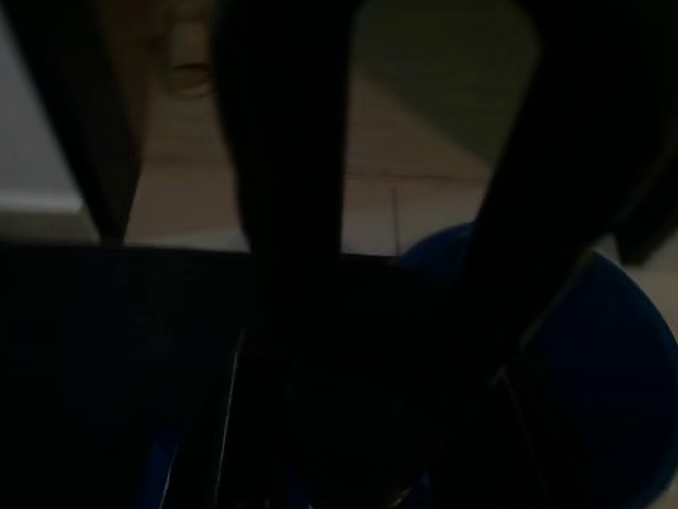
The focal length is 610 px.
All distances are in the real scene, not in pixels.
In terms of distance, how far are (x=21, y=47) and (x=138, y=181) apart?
35.0cm

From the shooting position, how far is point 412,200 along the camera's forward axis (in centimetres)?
90.0

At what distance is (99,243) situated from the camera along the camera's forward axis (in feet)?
2.678

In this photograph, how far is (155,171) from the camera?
885mm

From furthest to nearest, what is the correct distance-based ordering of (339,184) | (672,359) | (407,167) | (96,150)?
(407,167)
(96,150)
(672,359)
(339,184)

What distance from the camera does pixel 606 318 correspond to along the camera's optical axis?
0.565 m

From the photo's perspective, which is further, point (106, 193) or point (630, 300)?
point (106, 193)

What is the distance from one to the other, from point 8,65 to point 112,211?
0.248 m

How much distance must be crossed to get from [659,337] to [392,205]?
0.442 meters

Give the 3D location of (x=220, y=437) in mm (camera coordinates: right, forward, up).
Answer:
(-13, 69, -20)

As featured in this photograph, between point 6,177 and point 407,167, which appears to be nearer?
point 6,177

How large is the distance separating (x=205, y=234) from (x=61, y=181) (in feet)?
0.666

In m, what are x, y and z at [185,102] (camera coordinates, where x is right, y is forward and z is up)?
(-0.249, 0.962, 0.246)

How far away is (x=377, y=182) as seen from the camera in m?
0.910

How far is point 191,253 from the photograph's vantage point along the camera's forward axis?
823 millimetres

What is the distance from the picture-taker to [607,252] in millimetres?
906

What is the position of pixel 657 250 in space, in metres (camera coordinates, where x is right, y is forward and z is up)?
(0.421, 0.841, 0.006)

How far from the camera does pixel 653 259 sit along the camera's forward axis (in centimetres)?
86.3

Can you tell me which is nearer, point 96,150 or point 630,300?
point 630,300

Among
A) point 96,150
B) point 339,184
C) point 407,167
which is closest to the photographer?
point 339,184

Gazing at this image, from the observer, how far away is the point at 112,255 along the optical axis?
2.663 ft

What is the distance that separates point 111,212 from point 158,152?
0.172 m

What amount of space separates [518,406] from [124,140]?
2.635 ft
